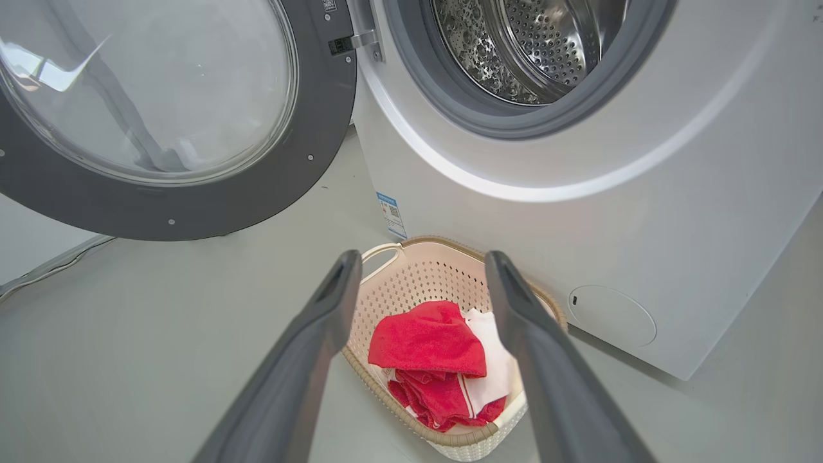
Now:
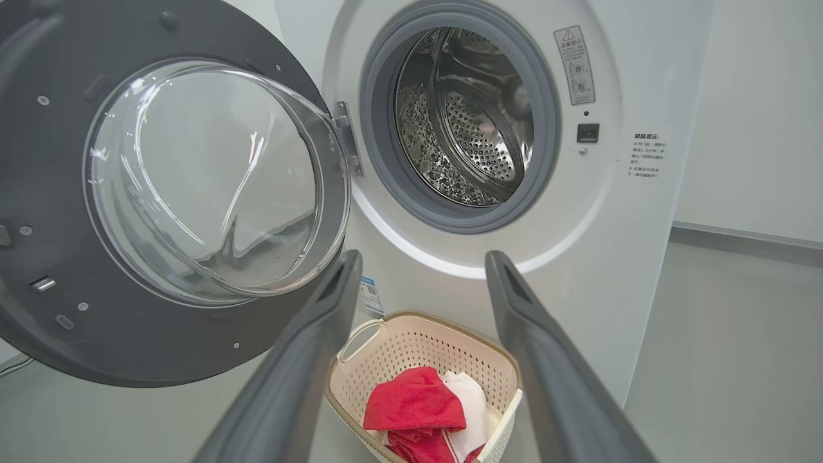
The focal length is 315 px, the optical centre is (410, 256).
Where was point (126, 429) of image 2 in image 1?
[146, 339]
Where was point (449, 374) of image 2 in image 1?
[473, 312]
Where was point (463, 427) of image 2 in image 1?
[482, 375]
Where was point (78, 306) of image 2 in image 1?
out of view
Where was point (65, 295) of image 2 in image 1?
out of view
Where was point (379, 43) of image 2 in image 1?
out of view
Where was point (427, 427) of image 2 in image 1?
[439, 371]
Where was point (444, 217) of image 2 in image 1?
[483, 113]
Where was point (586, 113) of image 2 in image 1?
out of view
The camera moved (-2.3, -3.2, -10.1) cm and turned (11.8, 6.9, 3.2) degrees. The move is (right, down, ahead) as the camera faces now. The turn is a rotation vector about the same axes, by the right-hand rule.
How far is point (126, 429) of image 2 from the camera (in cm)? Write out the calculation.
Same point in image 1: (146, 339)
Lens distortion: too large to triangulate
Depth ≈ 62.4 cm
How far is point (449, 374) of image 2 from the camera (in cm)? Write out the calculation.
Same point in image 1: (473, 312)
Lens distortion: small
Without the rotation = (473, 312) rotated by (-11.8, -6.9, -3.2) degrees = (442, 378)
Parallax in x = 442 − 449 = -7 px, too small to triangulate
Depth ≈ 59.1 cm
